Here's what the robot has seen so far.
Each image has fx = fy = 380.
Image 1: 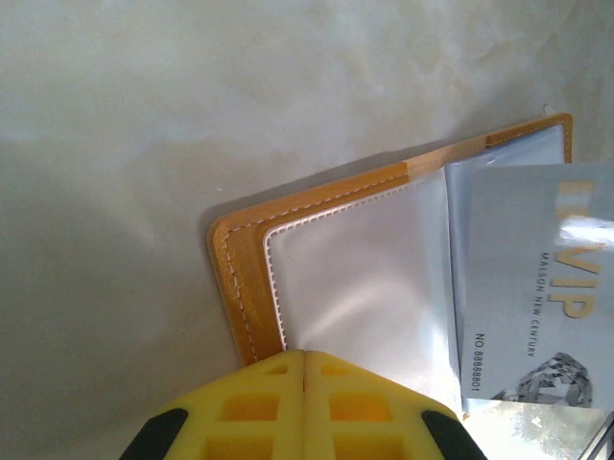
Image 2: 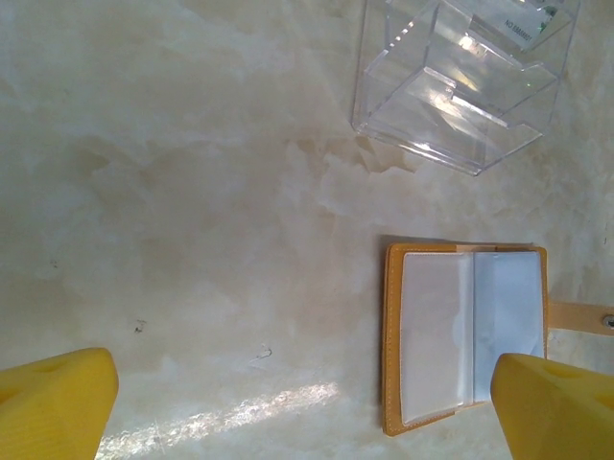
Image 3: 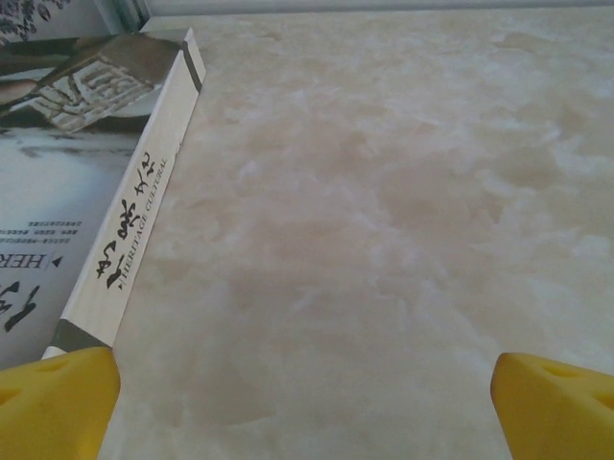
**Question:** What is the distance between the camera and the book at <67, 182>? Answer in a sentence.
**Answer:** Its depth is about 213 millimeters.

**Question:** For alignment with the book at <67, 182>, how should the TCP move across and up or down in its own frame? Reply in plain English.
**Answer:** 134 millimeters left and 4 millimeters up in the gripper's own frame.

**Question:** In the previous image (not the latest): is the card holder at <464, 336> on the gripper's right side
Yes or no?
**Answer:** yes

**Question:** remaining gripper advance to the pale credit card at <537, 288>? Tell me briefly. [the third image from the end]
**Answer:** Something like 26 millimeters.

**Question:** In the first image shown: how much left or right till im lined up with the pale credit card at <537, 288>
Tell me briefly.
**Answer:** About 71 millimeters right.

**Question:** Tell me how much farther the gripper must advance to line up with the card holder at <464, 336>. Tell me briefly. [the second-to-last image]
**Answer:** 109 millimeters from the fingertips.

